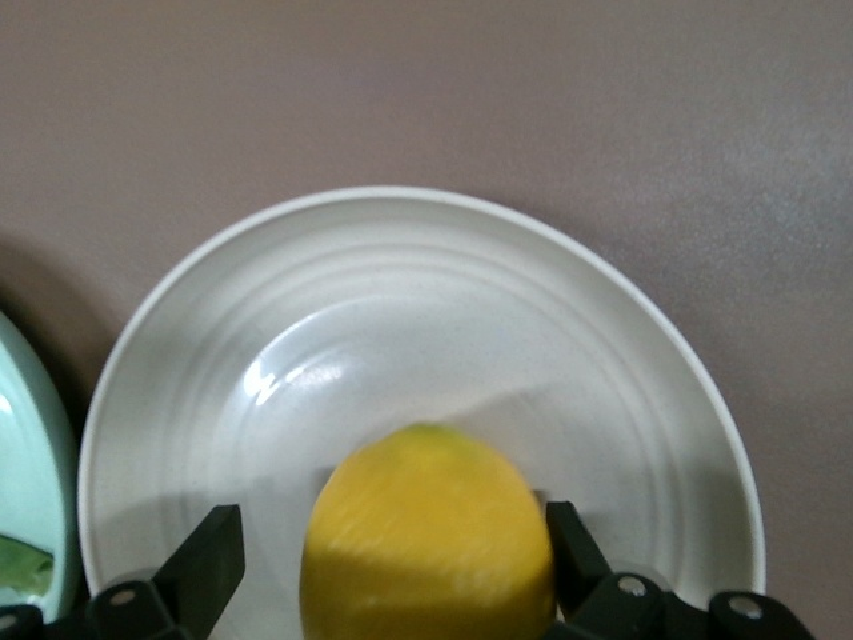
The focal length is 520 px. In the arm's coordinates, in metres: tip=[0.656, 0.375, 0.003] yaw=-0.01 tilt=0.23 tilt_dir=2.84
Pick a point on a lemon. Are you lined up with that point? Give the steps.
Lemon: at (427, 534)
Going straight down, the gripper lands at: (395, 509)
Offset right in the picture: about 0.018 m
Offset up in the picture: about 0.011 m, after correcting for the viewing angle (in raw pixels, the point is below the landing spot)
Picture right, in the arm's axes = (cos(yaw), sin(yaw)) = (cos(-0.01), sin(-0.01)) = (1.000, -0.010)
Picture up, in the arm's axes = (-sin(yaw), cos(yaw)) = (0.010, 1.000)
Move = offset right * picture right + offset up * picture up = 0.018 * (1.000, -0.010) + 0.011 * (0.010, 1.000) = (0.018, 0.011) m
Target = tip + move = (0.656, 0.375) + (0.018, 0.011) = (0.674, 0.386) m
Length of the move = sqrt(0.018^2 + 0.011^2) = 0.021 m
Lined up (within 0.02 m)? 0.021 >= 0.02, so no
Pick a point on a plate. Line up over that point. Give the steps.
Plate: at (401, 306)
Going straight down, the gripper lands at: (395, 509)
Offset right in the picture: about 0.002 m
Offset up in the picture: about 0.065 m
Picture right, in the arm's axes = (cos(yaw), sin(yaw)) = (cos(-0.01), sin(-0.01)) = (1.000, -0.010)
Picture up, in the arm's axes = (-sin(yaw), cos(yaw)) = (0.010, 1.000)
Move = offset right * picture right + offset up * picture up = 0.002 * (1.000, -0.010) + 0.065 * (0.010, 1.000) = (0.003, 0.065) m
Target = tip + move = (0.656, 0.375) + (0.003, 0.065) = (0.659, 0.440) m
Length of the move = sqrt(0.003^2 + 0.065^2) = 0.065 m
Lined up to begin with (within 0.02 m)? 0.065 >= 0.02, so no
